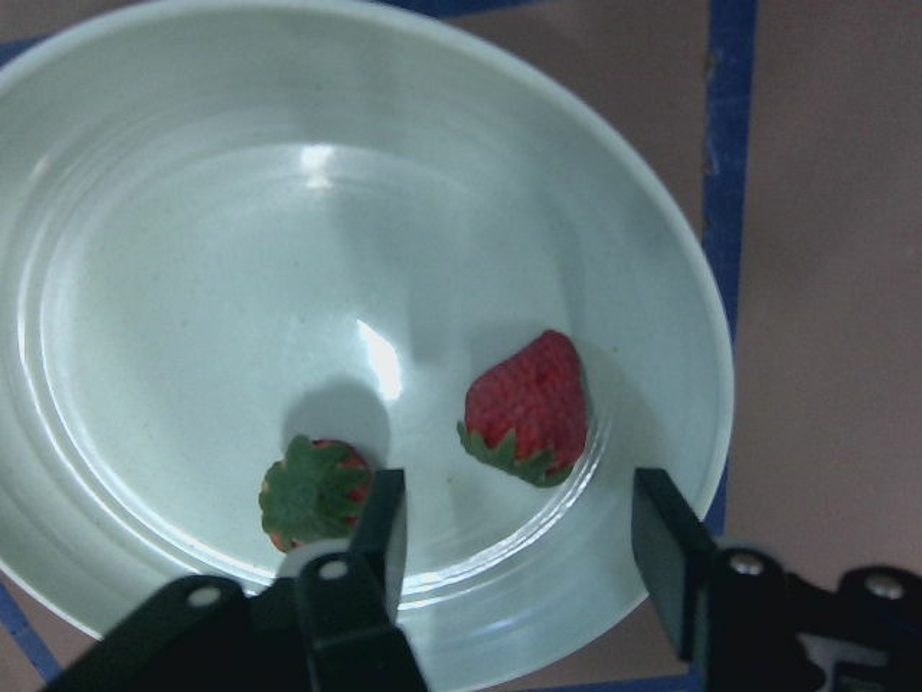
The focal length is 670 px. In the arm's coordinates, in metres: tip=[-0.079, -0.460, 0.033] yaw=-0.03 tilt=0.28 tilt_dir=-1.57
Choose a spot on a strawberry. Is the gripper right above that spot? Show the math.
Strawberry: at (523, 426)
Going straight down, the gripper lands at: (515, 437)
Offset right in the image ≈ 0.000 m
Offset up in the image ≈ 0.024 m
Image right, in the arm's axes = (cos(yaw), sin(yaw)) = (cos(-0.03), sin(-0.03)) = (1.000, -0.030)
Image up, in the arm's axes = (-sin(yaw), cos(yaw)) = (0.030, 1.000)
Move = offset right × image right + offset up × image up = 0.000 × (1.000, -0.030) + 0.024 × (0.030, 1.000) = (0.001, 0.024) m
Target = tip + move = (-0.079, -0.460) + (0.001, 0.024) = (-0.078, -0.436) m
Distance to move = √(0.001² + 0.024²) = 0.024 m
Lined up (within 0.02 m)? 0.024 ≥ 0.02, so no
